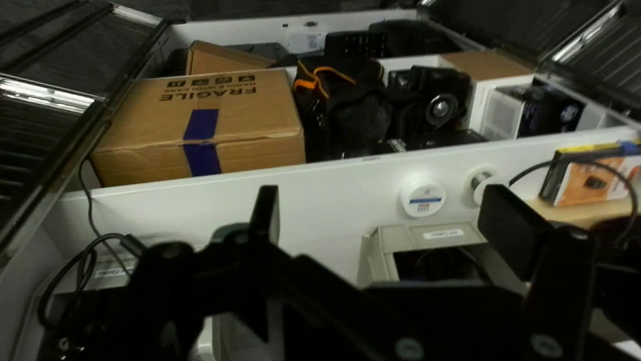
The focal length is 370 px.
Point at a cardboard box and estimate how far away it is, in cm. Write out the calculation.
Pixel: (203, 124)
Edge pixels: (104, 135), (297, 113)
Size in pixels = sqrt((297 - 104)**2 + (135 - 113)**2) = 194 px
Physical size ~ 31.1 cm
Distance from the camera = focal length * physical size / size in pixels = 370 * 31.1 / 194 = 59.3 cm
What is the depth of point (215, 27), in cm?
112.0
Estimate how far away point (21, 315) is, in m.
0.424
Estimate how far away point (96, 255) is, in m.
0.505
